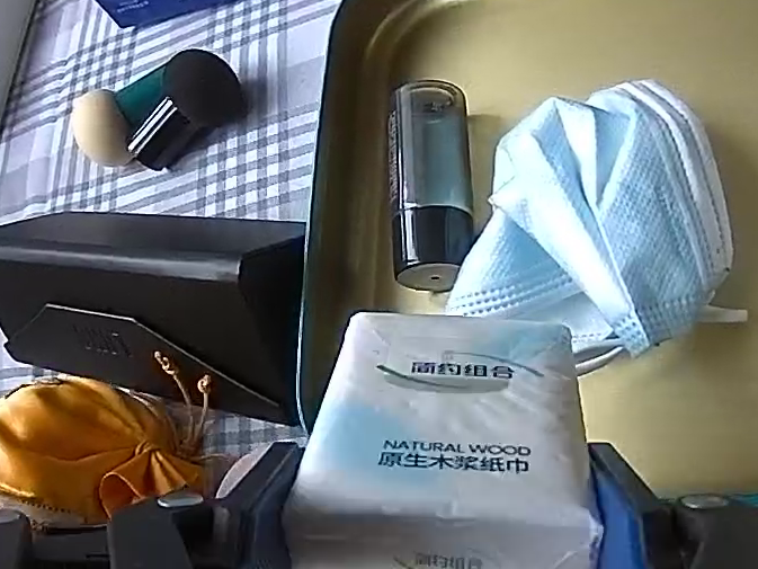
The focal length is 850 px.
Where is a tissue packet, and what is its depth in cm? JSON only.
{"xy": [438, 500], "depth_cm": 11.4}
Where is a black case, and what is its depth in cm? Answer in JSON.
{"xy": [82, 292], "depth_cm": 29.1}
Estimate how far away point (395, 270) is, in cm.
27.3
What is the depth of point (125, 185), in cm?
37.5
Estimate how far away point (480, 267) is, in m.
0.246
